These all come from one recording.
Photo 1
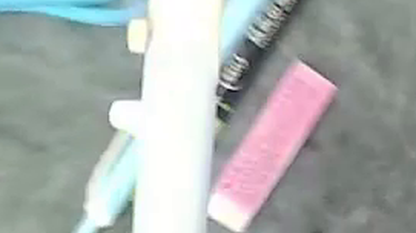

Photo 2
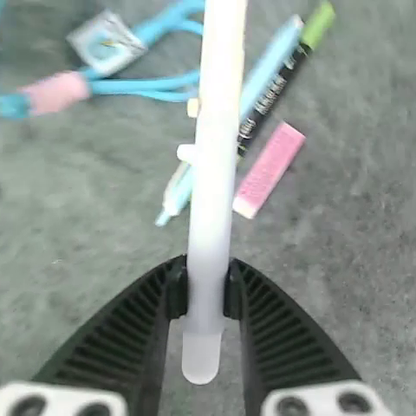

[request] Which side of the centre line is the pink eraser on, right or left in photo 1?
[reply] Right.
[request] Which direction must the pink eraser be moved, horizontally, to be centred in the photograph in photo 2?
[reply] Left.
